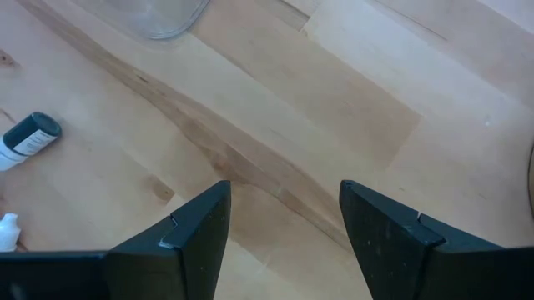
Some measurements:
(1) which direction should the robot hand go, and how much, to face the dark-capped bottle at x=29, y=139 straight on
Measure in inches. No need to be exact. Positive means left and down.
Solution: (6, 0)
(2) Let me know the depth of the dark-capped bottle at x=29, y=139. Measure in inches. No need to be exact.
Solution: 6
